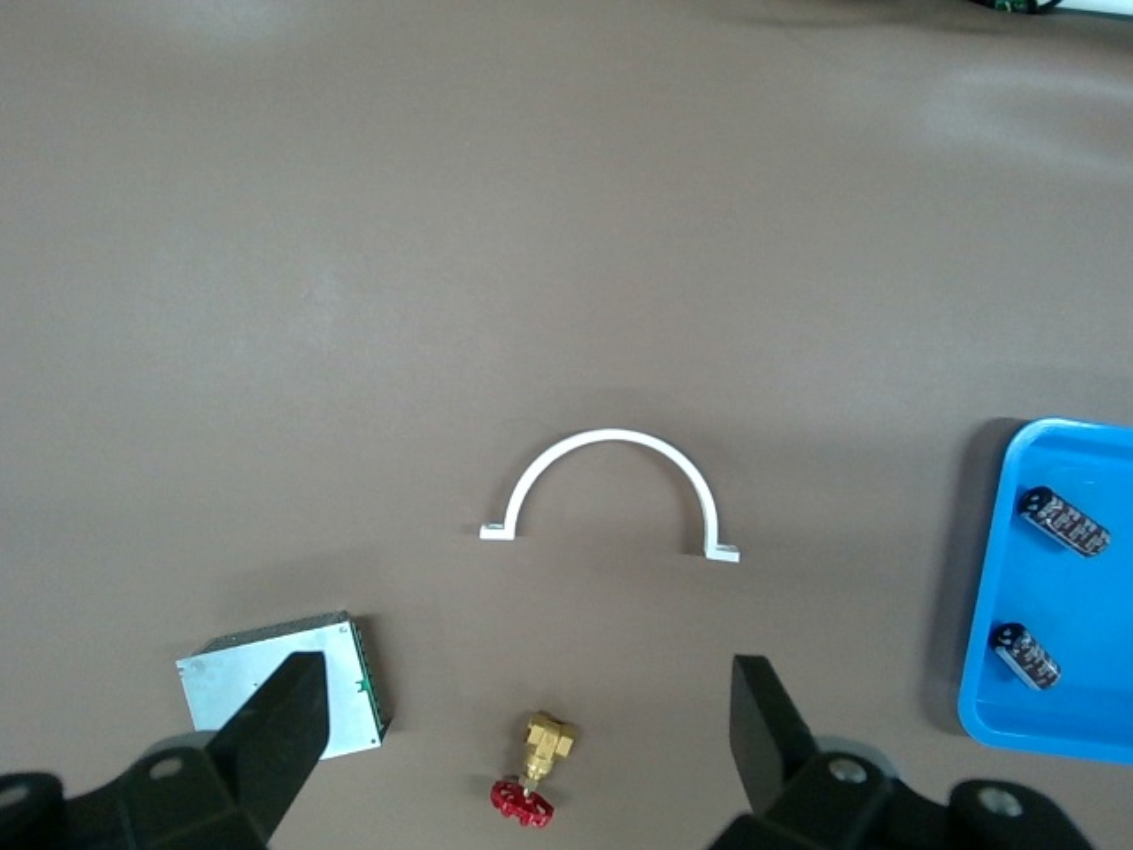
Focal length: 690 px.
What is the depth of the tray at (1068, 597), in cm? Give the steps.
Physical size ≈ 26.4 cm
Edge pixels: (1045, 420), (1045, 753)
Size in the image = 753 − 420 = 333 px
Depth = focal length × physical size / size in the image = 690 × 26.4 / 333 = 54.7 cm
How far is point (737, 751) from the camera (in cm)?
14.6
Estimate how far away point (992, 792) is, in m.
0.097
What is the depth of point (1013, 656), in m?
0.533
